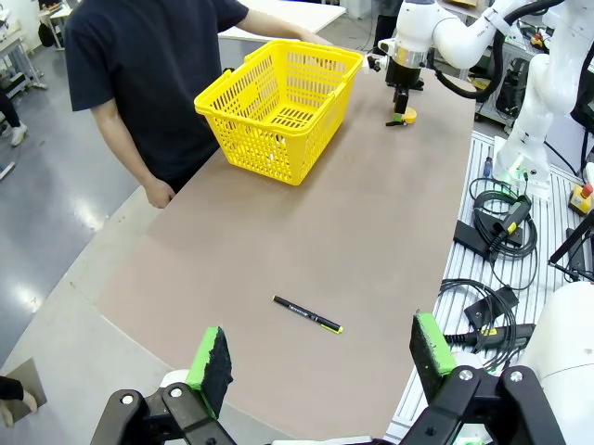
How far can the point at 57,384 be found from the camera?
1243 mm

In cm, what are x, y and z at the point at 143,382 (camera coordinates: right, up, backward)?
(-67.9, -70.0, -128.2)

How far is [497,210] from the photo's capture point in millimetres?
863

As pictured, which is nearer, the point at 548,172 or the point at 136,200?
the point at 548,172

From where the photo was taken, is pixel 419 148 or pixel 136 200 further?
pixel 136 200

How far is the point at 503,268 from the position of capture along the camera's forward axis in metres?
0.758

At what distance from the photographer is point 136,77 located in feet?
2.165

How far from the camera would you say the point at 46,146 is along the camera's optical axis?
2.391 meters

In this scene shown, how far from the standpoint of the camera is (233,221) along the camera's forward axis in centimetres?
69.1

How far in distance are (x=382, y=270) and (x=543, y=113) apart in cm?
69.8

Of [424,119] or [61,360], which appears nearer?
[424,119]

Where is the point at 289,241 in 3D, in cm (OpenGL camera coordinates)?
(-1.2, -3.1, -65.9)

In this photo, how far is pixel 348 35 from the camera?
3.224 meters

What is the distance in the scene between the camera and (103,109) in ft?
2.189

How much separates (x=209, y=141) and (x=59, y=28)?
527.7 centimetres

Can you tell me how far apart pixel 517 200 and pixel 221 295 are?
844 millimetres

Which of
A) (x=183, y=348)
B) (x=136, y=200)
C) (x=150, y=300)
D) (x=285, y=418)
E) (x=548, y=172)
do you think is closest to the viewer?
(x=285, y=418)

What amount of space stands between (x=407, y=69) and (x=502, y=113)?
2.032 meters

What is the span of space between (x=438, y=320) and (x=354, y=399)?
31.5 cm

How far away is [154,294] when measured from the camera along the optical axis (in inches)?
23.55

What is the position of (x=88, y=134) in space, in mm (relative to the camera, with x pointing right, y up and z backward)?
(-1767, 778, -2422)

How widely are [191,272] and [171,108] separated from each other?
0.418 metres

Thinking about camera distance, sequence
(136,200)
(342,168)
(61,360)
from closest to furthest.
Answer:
(342,168)
(61,360)
(136,200)
